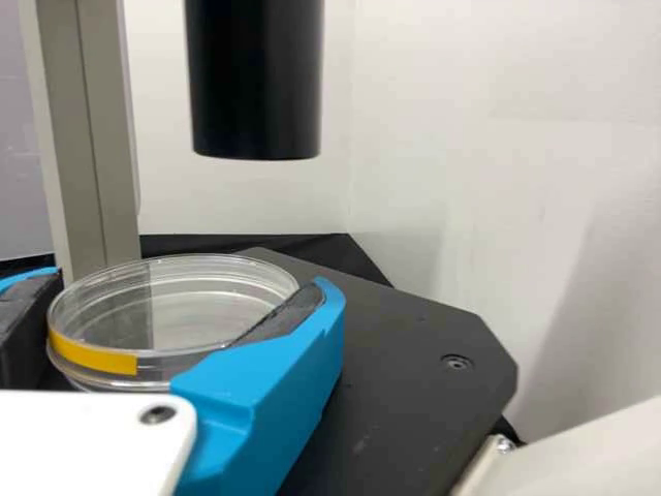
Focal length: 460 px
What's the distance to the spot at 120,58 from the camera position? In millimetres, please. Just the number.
267
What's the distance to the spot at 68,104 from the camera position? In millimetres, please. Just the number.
251
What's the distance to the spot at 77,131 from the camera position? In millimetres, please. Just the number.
258
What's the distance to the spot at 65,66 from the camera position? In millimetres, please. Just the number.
245
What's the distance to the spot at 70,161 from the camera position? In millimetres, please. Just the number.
259
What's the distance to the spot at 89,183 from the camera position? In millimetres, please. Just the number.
270
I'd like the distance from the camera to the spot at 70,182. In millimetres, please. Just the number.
262
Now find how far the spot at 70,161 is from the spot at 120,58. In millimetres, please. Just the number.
65
